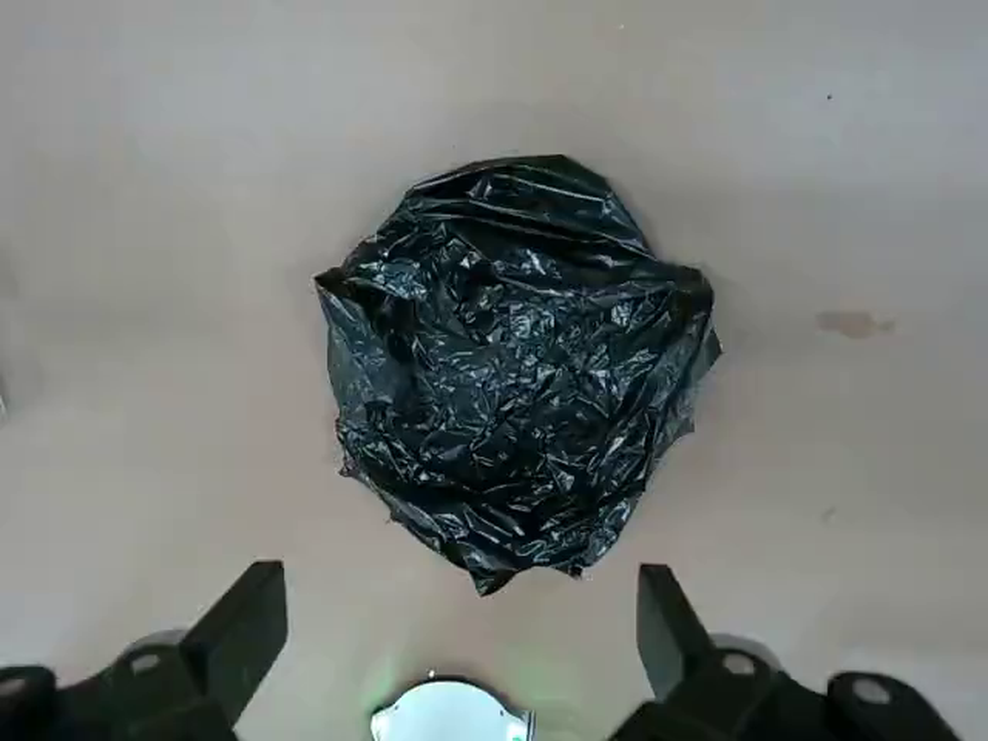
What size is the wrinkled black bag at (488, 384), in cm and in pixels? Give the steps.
Real size ≈ 32.8 cm
Edge pixels: (382, 497), (638, 228)
Apparent size = √((638 - 382)² + (497 - 228)²) = 371 px
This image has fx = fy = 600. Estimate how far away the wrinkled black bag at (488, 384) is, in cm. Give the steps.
Distance = focal length × real size / apparent size = 600 × 32.8 / 371 = 53.0 cm
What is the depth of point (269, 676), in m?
0.71
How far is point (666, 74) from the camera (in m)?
0.46
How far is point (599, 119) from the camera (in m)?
0.47
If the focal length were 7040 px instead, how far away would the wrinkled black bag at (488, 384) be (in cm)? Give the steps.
Distance = focal length × real size / apparent size = 7040 × 32.8 / 371 = 622.4 cm
